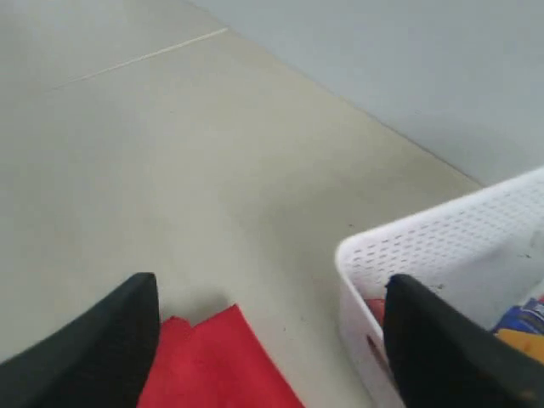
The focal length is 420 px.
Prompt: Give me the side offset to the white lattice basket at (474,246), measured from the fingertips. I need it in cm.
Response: Right by 15.6 cm.

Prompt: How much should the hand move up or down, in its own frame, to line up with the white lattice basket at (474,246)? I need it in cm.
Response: Down by 8.1 cm.

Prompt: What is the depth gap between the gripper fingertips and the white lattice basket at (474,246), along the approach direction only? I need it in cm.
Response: Approx. 17.9 cm.

